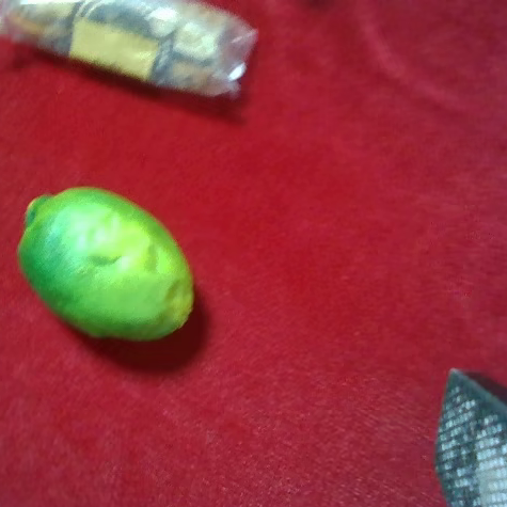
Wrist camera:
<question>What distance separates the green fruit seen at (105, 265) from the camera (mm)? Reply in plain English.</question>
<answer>The green fruit seen at (105, 265) has a depth from the camera of 278 mm.</answer>
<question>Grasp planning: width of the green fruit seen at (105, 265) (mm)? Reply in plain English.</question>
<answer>Side to side, the width of the green fruit seen at (105, 265) is about 60 mm.</answer>
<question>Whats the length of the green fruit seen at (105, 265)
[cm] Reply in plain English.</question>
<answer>From one end to the other, the green fruit seen at (105, 265) is roughly 8.9 cm.</answer>
